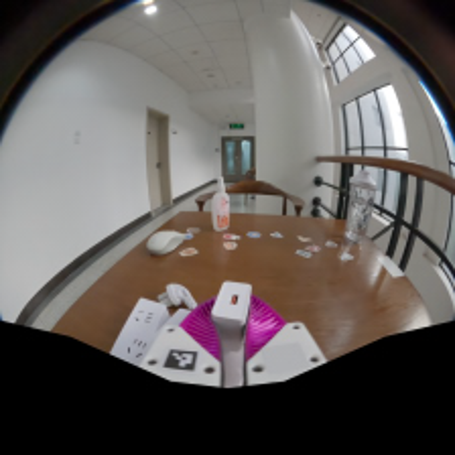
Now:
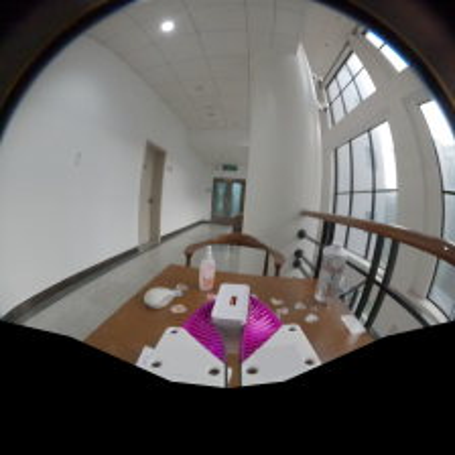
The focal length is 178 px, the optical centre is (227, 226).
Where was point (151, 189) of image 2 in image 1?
[157, 154]
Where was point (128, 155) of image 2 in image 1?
[130, 123]
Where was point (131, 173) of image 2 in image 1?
[134, 141]
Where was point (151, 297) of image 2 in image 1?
[155, 241]
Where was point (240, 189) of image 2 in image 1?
[250, 146]
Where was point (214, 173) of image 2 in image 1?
[221, 133]
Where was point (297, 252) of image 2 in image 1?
[315, 200]
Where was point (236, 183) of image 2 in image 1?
[245, 141]
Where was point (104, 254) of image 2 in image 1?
[116, 225]
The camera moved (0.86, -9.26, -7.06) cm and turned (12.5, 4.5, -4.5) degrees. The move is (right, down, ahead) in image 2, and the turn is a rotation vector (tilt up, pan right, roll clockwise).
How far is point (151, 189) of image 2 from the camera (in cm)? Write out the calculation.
Same point in image 1: (157, 154)
Lens distortion: too large to triangulate
Depth by eye ≈ 344.1 cm
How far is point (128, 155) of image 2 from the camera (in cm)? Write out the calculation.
Same point in image 1: (130, 123)
Lens distortion: too large to triangulate
Depth by eye ≈ 231.6 cm
